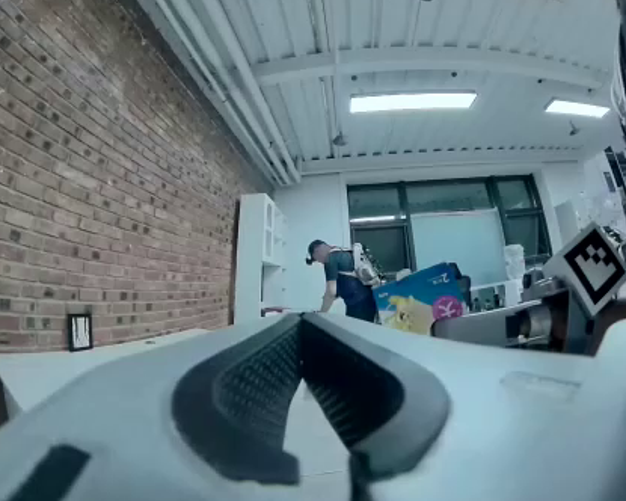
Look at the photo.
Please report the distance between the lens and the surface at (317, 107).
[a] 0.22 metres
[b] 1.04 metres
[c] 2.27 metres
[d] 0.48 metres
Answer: [c]
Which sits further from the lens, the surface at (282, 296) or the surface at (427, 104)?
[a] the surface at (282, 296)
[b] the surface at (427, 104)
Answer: [a]
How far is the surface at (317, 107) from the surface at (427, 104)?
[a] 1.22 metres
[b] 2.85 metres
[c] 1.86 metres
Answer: [a]
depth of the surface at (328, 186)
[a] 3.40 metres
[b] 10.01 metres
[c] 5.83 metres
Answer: [a]
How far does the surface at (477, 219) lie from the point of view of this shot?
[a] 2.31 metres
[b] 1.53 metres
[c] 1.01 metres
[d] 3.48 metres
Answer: [d]
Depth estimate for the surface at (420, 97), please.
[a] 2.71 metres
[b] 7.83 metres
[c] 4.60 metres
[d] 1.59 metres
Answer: [d]
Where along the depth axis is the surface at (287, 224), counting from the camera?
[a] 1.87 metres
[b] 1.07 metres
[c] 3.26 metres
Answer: [c]
